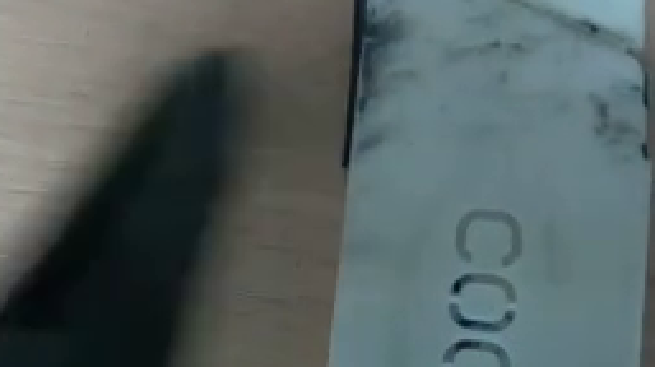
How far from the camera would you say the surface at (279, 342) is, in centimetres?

12.3 cm.

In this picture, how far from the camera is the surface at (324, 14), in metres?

0.126 m.

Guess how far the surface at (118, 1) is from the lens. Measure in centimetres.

12.9 cm.

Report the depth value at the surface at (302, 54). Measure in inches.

5.0 in.

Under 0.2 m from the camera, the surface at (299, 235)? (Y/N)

Y.

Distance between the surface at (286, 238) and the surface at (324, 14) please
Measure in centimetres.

3.4 cm.

